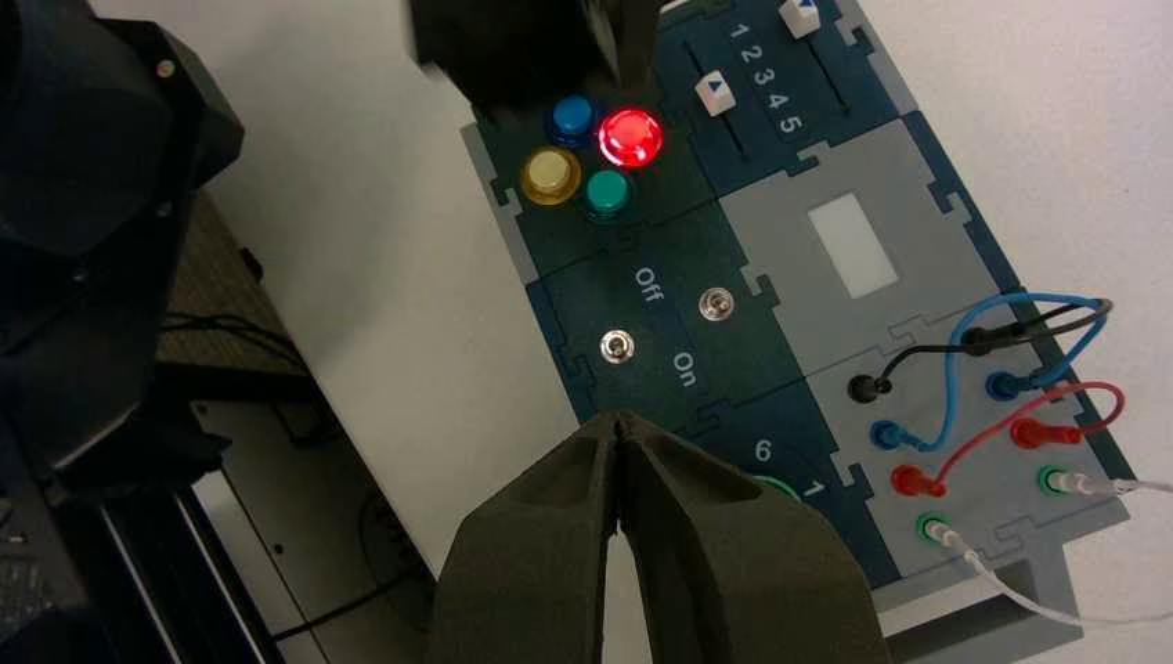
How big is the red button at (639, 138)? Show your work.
Real size: about 3.3 cm
Edge pixels: (599, 138), (663, 138)
Size in pixels = 663 - 599 = 64 px
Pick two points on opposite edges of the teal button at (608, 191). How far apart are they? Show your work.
Real size: about 2.3 cm
Edge pixels: (608, 170), (608, 215)
Size in pixels = 215 - 170 = 45 px
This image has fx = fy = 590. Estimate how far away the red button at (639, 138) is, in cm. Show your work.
Distance = focal length * real size / size in pixels = 590 * 3.3 / 64 = 30.4 cm
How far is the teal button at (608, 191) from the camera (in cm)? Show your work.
Distance = focal length * real size / size in pixels = 590 * 2.3 / 45 = 30.2 cm
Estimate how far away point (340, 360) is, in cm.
40.9
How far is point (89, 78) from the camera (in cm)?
28.3
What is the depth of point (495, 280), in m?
0.40
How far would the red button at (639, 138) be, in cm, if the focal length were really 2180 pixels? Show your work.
Distance = focal length * real size / size in pixels = 2180 * 3.3 / 64 = 112.4 cm
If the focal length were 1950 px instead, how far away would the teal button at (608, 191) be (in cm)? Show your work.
Distance = focal length * real size / size in pixels = 1950 * 2.3 / 45 = 99.7 cm
